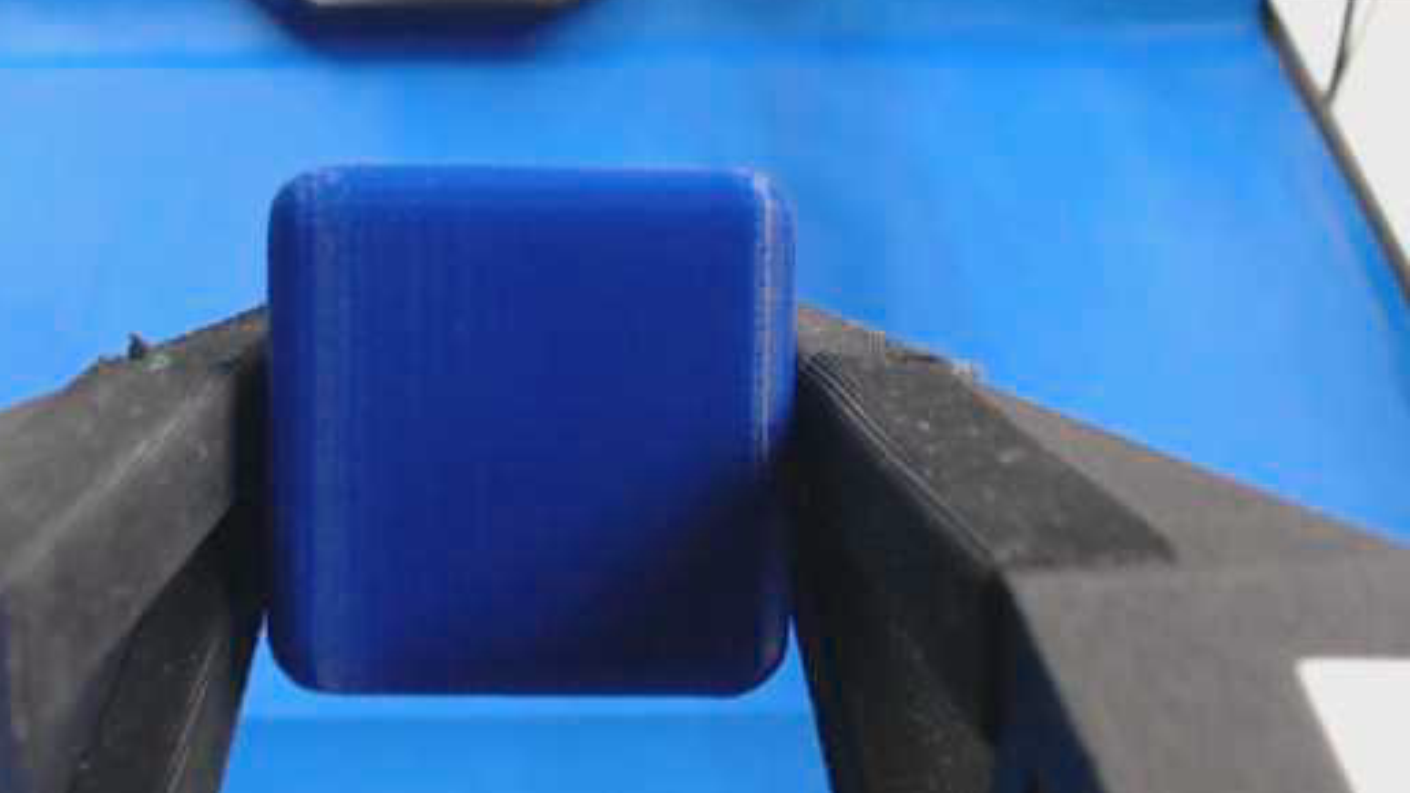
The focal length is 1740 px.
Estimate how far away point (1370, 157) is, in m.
0.590
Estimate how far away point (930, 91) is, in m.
0.609
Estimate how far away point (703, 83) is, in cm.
60.8
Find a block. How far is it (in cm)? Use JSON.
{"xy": [528, 425], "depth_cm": 11.3}
